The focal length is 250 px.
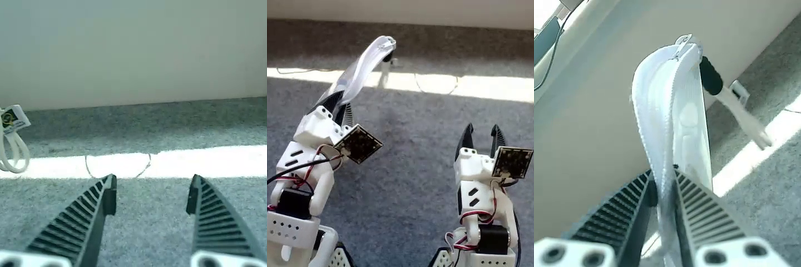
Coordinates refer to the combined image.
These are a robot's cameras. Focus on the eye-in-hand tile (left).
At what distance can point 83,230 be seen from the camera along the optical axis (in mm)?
92

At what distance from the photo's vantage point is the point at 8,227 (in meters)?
0.286

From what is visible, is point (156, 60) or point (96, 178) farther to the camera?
point (156, 60)

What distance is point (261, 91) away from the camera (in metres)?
0.484

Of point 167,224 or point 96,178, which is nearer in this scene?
point 167,224

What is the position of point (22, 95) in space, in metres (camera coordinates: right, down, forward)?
(-0.217, -0.073, 0.491)

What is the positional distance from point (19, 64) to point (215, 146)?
0.365 m

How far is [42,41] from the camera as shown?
1.406 ft

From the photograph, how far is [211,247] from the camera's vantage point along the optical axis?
81 mm

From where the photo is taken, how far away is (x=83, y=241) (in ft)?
0.284

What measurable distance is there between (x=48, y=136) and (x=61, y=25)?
0.184m

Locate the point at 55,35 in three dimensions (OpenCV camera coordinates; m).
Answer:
(-0.130, -0.164, 0.422)

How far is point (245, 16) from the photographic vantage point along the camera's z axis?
405mm

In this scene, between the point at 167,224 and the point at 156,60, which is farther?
the point at 156,60

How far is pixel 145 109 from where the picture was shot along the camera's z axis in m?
0.477

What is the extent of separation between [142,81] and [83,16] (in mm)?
147

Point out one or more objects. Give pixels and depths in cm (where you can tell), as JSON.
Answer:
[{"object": "pale wall", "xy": [146, 50], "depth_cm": 43.8}, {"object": "thin cable", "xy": [86, 164]}]
